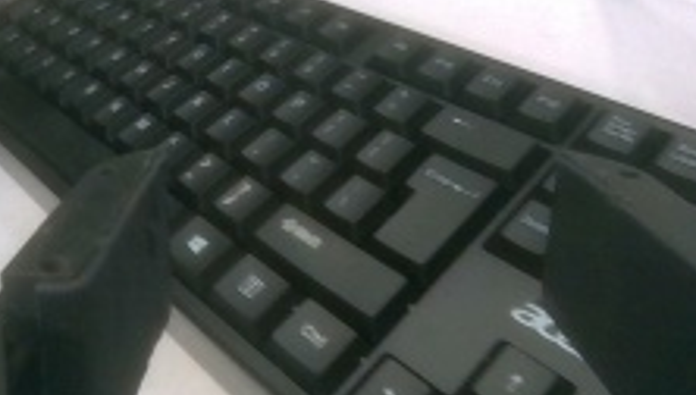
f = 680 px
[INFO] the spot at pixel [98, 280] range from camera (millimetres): 69
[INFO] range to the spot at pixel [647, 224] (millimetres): 80
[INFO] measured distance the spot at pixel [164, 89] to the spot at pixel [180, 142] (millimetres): 33
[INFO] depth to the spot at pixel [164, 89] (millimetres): 247
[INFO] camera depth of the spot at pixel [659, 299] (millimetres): 77
